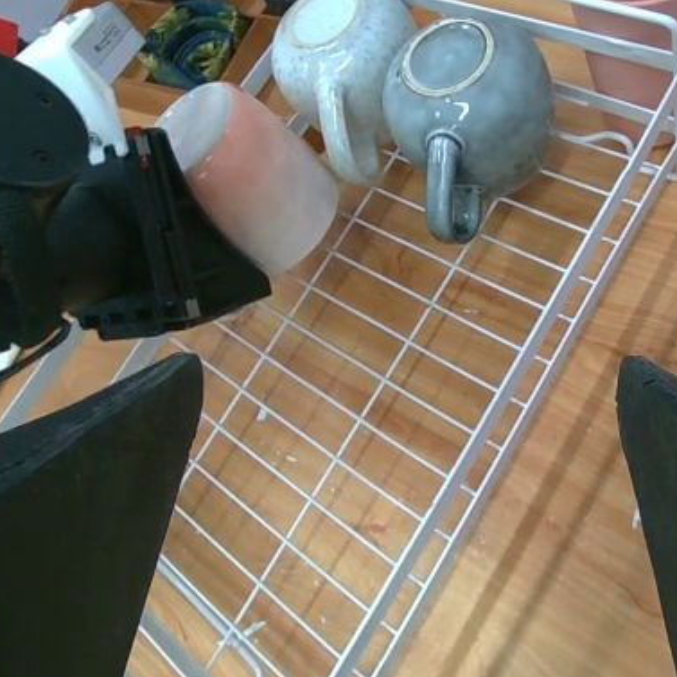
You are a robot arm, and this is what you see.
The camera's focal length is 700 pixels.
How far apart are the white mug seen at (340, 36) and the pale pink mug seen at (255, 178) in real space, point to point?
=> 104 mm.
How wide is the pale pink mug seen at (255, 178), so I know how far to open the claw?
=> 67 mm.
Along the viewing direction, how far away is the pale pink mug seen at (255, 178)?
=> 377 mm.
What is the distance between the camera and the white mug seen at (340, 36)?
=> 411 mm.
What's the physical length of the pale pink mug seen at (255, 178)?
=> 115 mm.
